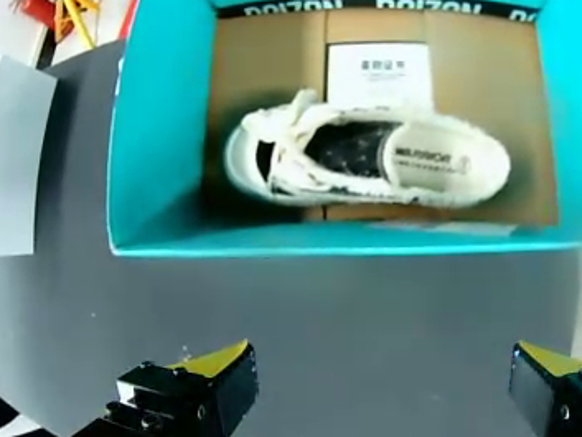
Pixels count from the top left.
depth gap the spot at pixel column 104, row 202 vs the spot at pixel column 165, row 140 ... 12 cm.
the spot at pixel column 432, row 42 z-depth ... 32 cm.
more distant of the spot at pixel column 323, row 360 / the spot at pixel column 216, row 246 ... The spot at pixel column 323, row 360.
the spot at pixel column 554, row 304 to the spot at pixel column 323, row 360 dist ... 26 cm.
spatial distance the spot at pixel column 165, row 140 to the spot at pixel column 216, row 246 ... 14 cm.
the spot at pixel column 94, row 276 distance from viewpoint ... 44 cm.
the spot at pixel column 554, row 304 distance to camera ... 29 cm.
